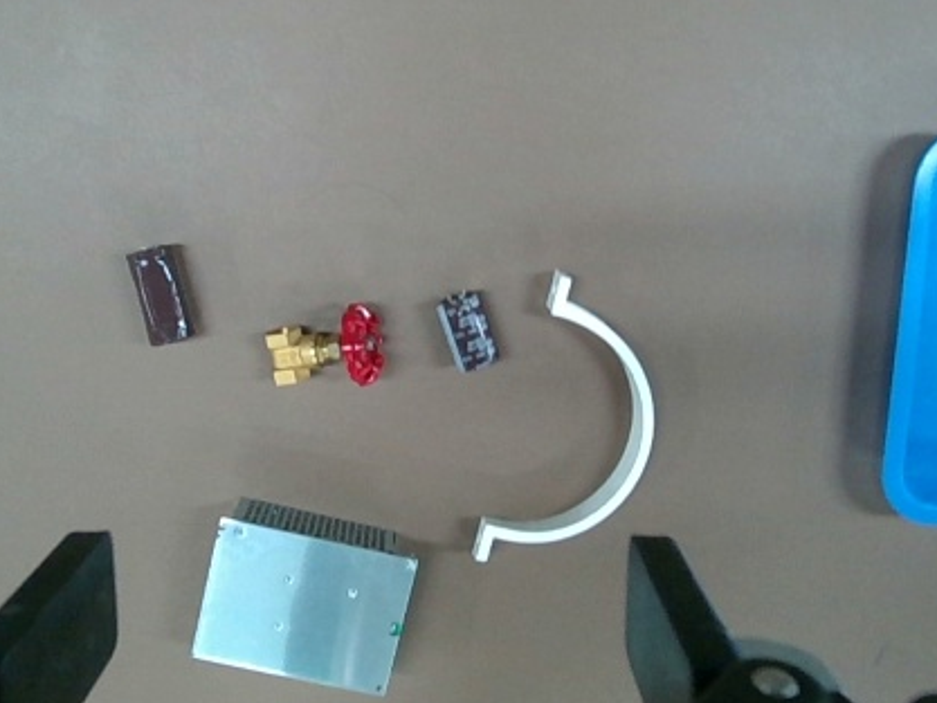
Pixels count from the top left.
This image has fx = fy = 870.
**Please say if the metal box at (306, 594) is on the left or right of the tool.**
My answer: left.

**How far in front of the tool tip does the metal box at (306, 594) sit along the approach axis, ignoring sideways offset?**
15.0 in or so.

